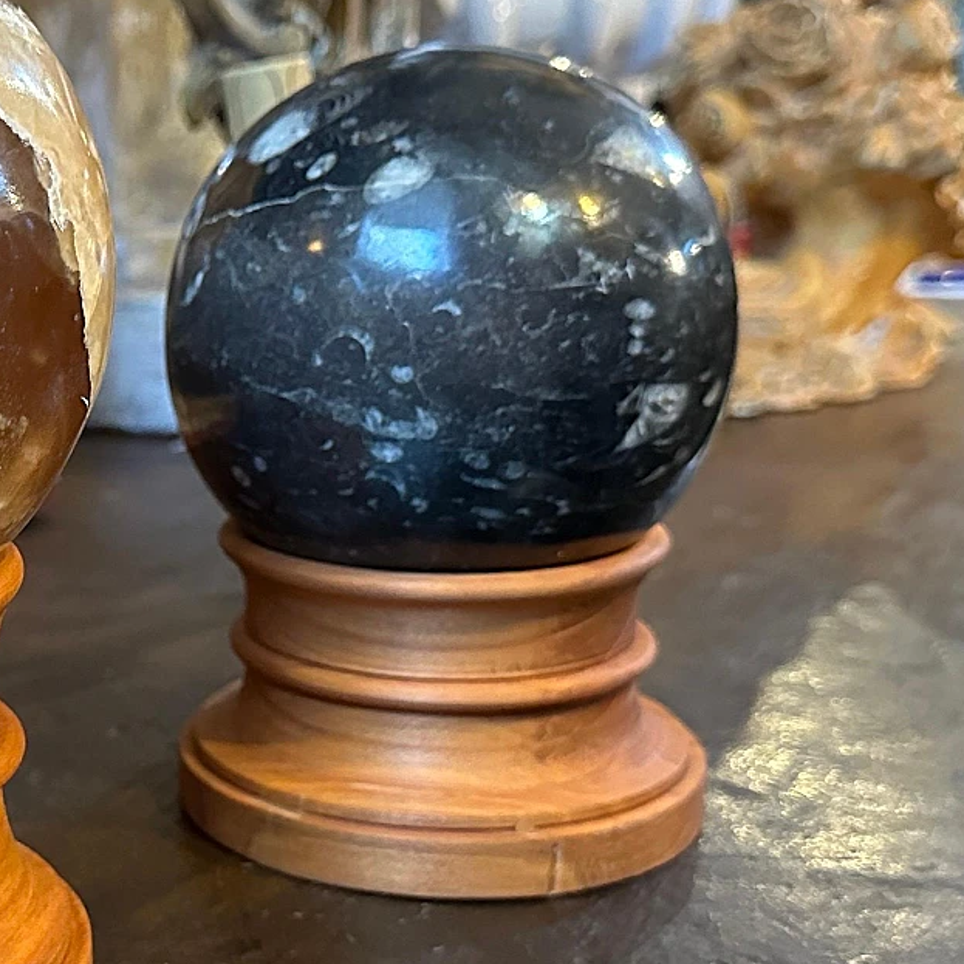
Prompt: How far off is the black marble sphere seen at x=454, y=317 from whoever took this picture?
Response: Somewhere near 51.9cm.

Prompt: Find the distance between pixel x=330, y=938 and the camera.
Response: Maybe 53.5cm.

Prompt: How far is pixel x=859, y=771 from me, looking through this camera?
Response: Close to 61.9cm.

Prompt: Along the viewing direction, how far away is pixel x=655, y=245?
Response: Estimated at 52.6cm.

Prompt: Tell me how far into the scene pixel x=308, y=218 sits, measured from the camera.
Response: Around 53.3cm.

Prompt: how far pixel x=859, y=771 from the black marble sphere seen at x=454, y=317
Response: The distance is about 17.0cm.

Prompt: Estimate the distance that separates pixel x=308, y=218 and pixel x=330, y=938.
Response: It comes to 13.6cm.

